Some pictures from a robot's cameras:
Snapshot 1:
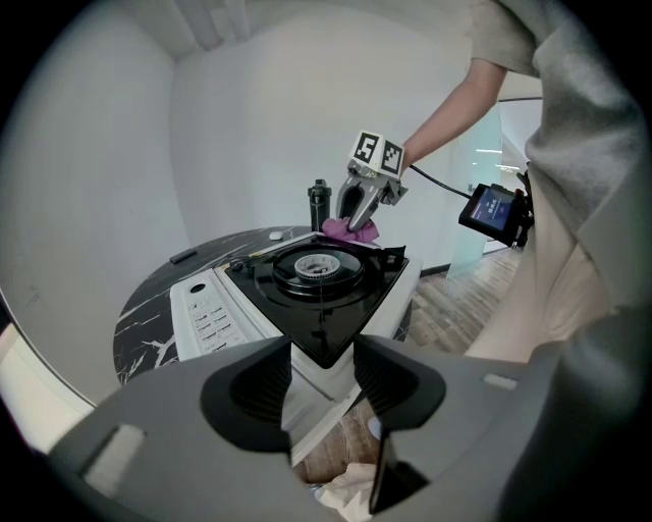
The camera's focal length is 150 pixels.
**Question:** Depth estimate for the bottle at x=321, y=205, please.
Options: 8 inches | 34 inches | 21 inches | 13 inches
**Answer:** 21 inches

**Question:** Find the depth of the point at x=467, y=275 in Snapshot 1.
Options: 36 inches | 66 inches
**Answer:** 66 inches

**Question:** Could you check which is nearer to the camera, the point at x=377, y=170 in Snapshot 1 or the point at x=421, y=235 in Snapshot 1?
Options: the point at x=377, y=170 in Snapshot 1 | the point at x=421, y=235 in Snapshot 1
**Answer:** the point at x=377, y=170 in Snapshot 1

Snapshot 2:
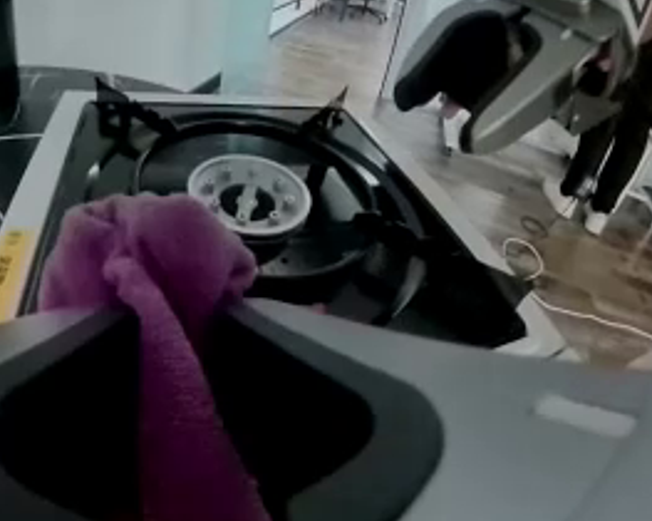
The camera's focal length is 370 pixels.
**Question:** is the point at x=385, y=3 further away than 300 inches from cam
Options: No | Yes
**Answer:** No

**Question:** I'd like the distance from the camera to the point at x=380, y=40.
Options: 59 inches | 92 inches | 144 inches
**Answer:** 144 inches

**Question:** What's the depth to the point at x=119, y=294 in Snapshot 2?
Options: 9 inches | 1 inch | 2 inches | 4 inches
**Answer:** 4 inches

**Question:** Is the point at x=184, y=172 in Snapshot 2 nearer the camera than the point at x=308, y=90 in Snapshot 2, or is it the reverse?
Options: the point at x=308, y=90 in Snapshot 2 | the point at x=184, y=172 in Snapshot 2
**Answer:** the point at x=184, y=172 in Snapshot 2

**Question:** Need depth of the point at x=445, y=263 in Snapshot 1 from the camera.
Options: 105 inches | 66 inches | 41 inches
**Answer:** 66 inches

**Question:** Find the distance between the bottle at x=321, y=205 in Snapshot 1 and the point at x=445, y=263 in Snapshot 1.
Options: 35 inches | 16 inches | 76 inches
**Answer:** 76 inches

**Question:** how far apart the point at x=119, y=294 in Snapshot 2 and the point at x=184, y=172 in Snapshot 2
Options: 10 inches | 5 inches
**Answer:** 5 inches

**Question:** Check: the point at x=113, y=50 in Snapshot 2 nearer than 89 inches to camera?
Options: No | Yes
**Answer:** Yes

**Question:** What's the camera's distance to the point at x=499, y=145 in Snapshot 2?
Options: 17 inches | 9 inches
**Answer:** 9 inches

